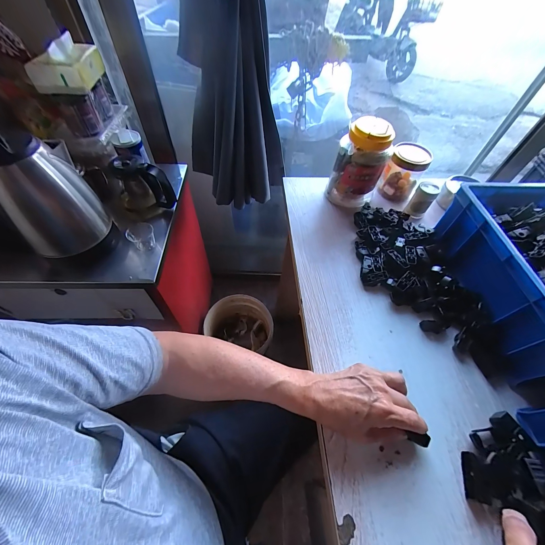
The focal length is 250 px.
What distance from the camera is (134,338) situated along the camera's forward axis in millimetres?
324

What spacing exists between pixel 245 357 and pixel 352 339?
18.4cm

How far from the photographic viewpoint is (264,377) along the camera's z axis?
0.344 metres

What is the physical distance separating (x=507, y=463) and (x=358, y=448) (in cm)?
17.7

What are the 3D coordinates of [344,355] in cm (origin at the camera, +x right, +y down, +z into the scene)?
(11.5, 13.4, 41.0)

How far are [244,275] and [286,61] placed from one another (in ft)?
2.926

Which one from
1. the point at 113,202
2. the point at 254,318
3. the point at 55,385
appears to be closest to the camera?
the point at 55,385

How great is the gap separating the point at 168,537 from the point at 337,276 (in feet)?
1.411

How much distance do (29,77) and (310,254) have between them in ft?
2.010

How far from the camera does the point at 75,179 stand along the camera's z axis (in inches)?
18.04

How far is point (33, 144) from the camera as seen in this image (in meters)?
0.393

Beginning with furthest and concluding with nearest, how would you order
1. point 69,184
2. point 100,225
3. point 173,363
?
1. point 100,225
2. point 69,184
3. point 173,363

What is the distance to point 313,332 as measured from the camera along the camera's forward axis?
429 millimetres

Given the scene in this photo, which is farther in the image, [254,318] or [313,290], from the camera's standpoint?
[254,318]

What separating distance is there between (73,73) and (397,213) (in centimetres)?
68.6

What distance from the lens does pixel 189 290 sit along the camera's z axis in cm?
118.3

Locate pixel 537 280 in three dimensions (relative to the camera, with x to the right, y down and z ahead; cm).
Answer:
(36.9, 1.2, 35.4)

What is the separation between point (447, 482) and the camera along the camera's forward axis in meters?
0.323

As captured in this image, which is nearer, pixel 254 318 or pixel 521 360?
pixel 521 360

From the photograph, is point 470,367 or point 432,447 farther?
point 470,367

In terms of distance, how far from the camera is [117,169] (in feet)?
1.784

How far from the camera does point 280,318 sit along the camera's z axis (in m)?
1.177

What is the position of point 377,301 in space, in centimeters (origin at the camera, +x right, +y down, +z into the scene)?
(19.3, 5.4, 46.6)
